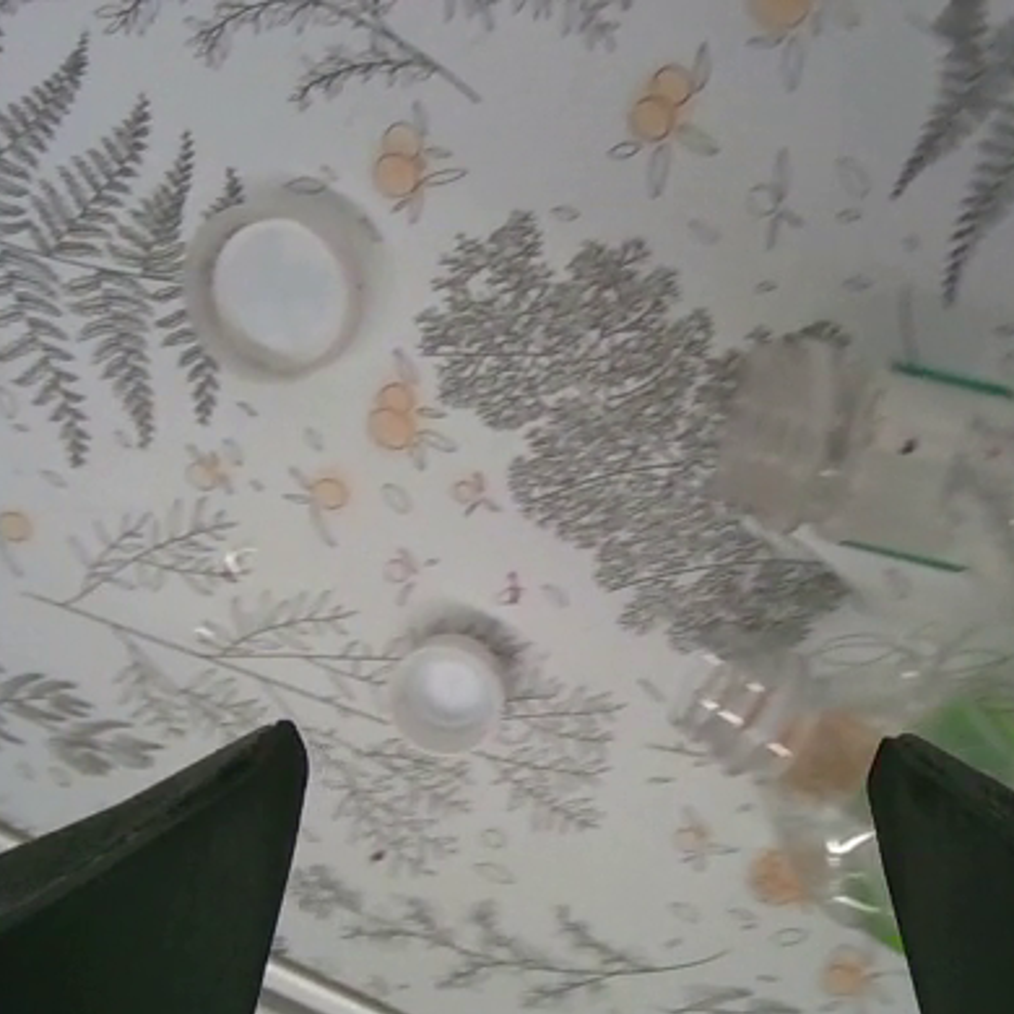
<question>Is a gripper opening of 2 centimeters wide enough to fit around the small white cap seen at 453,692?
(a) Yes
(b) No</question>
<answer>(b)</answer>
<question>Going by the photo, to move the small white cap seen at 453,692 to where the green-tinted bottle is, would you go right or left?
(a) left
(b) right</question>
<answer>(b)</answer>
